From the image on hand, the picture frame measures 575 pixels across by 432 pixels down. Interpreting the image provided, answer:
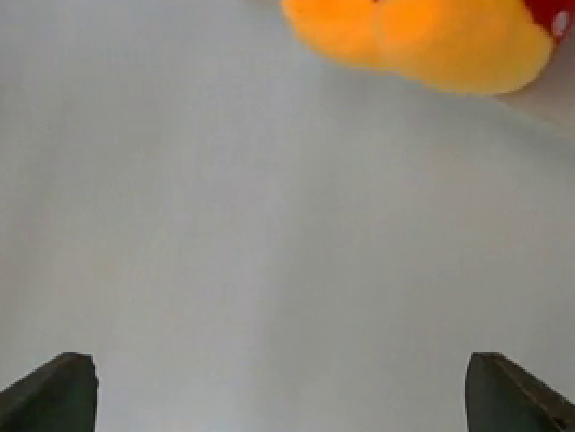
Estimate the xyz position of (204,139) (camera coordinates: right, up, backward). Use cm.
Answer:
(-4.1, 3.7, -42.1)

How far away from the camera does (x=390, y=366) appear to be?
34.2 cm

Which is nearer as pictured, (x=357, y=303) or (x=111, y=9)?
(x=357, y=303)

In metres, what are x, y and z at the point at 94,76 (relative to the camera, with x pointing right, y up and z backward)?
(-0.105, 0.075, -0.466)

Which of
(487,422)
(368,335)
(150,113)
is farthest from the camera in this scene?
(150,113)

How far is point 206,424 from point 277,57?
0.587ft

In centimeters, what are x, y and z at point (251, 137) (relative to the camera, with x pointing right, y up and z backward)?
(-1.7, 3.7, -40.9)

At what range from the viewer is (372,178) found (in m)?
0.37

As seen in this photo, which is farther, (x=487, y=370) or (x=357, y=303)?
(x=357, y=303)

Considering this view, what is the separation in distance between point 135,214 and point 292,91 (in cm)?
9.9

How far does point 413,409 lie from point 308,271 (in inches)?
3.05

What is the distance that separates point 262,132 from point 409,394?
5.73 inches

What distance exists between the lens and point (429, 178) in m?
0.36

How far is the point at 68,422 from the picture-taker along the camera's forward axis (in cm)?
12.8

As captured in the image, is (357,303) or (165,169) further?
(165,169)

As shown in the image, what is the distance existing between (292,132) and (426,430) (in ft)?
0.50

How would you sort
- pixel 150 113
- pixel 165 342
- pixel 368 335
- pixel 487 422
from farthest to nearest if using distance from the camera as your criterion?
pixel 150 113 → pixel 165 342 → pixel 368 335 → pixel 487 422

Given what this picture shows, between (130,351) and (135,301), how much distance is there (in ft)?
0.08

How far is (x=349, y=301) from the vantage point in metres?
0.36

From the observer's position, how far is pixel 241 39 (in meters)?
0.43

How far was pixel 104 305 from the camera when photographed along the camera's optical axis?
0.41 m

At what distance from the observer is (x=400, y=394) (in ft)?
1.10

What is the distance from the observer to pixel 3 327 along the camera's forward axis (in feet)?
1.43
